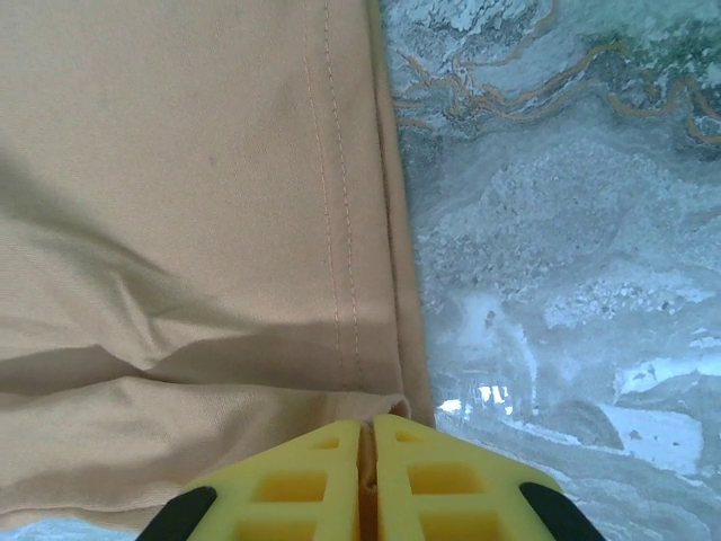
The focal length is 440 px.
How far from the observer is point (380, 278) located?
0.411 ft

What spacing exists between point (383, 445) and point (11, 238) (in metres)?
0.12

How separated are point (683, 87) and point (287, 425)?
0.14 metres

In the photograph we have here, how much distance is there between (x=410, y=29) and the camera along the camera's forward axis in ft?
0.38

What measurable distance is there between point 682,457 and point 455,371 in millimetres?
78

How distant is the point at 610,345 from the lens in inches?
5.15

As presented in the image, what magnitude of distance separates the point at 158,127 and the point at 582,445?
0.524 feet

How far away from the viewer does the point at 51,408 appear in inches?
5.36

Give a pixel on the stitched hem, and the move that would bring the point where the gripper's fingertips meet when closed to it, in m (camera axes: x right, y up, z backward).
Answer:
(349,282), offset (-0.005, 0.032, -0.033)

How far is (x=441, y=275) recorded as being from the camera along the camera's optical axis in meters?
0.13

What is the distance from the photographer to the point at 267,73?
0.387 feet

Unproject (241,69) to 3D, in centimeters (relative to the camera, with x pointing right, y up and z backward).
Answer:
(-3.2, 5.4, -11.8)

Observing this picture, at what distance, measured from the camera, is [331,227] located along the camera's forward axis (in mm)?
124

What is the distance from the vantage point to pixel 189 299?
0.13m

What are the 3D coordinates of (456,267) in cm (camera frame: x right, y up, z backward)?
(2.8, 0.1, -12.8)
